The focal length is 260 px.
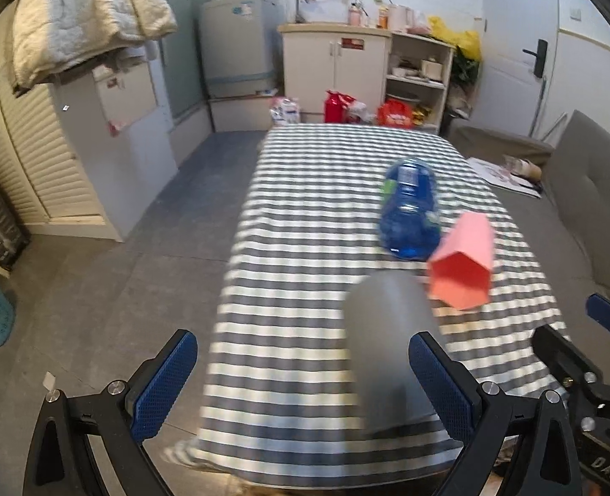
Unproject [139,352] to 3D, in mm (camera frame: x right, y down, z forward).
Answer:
(-532, 331, 664)

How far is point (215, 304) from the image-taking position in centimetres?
79.7

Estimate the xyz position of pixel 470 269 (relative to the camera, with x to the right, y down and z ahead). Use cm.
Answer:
(13.9, 1.7, 18.7)

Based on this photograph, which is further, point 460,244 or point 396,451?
point 460,244

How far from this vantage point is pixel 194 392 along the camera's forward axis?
1.956 ft

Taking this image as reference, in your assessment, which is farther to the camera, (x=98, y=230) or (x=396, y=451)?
(x=98, y=230)

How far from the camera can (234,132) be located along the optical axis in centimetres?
180.2

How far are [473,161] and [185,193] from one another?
4.491 ft

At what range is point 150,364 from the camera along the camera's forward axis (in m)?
0.07

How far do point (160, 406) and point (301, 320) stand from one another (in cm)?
15.6

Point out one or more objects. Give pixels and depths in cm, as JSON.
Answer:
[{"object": "grey cup", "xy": [390, 346], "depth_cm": 14.3}, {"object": "checked table", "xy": [312, 224], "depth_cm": 29.7}]

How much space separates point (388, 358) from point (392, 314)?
28 millimetres

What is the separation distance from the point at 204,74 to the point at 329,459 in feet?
6.86

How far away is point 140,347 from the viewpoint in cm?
67.4

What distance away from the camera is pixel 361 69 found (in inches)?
56.98

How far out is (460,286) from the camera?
20.1cm

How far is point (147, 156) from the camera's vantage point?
1111mm

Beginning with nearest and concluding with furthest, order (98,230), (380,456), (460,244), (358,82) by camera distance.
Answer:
(380,456) → (460,244) → (98,230) → (358,82)
